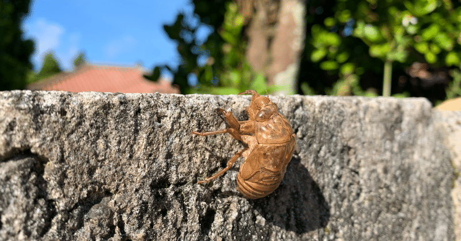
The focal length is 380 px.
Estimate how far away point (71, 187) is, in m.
0.101
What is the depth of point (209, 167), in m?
0.118
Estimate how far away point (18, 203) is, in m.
0.094
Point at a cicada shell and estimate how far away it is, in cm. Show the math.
Pixel: (259, 146)
Endpoints: (257, 197), (260, 96)
Apparent span = √((260 - 257)² + (197 - 96)²) = 101 px
True span ≈ 3.0 cm
Depth = focal length · true span / apparent span = 380 · 3.0 / 101 = 11.3 cm
